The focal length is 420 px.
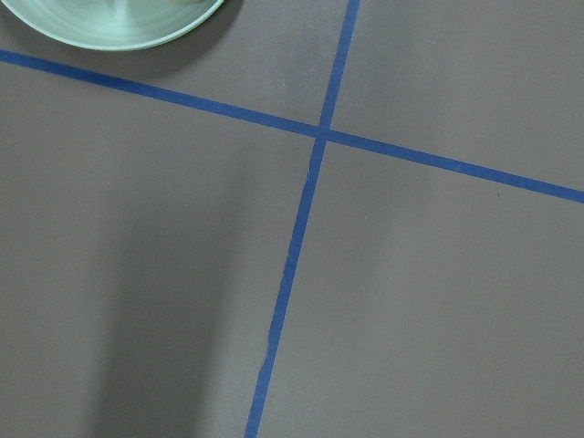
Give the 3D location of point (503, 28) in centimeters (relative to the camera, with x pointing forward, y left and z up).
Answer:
(38.1, -19.2, 17.1)

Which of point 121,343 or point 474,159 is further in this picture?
point 474,159

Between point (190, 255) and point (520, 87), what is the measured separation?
1.079ft

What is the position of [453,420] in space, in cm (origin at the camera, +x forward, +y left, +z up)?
(36.0, -13.8, -17.4)

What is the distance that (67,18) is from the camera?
0.35m

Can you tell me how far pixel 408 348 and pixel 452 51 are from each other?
0.871 ft

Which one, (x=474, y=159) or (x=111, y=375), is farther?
(x=474, y=159)

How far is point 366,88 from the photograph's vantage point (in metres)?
0.37

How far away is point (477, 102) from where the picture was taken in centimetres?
37.6

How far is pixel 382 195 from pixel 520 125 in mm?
141

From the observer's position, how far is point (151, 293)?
0.35 m

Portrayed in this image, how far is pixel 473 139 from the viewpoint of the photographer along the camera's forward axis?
374 mm

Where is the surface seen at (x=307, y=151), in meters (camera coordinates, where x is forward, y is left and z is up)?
(0.367, -0.014, 0.058)

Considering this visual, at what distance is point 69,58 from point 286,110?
0.19 meters

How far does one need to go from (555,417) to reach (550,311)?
0.09m

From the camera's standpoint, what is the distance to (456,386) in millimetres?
362

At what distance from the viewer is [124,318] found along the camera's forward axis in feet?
1.15

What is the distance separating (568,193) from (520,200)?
45mm

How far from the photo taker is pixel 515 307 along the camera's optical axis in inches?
14.48

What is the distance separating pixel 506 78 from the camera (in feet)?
1.24
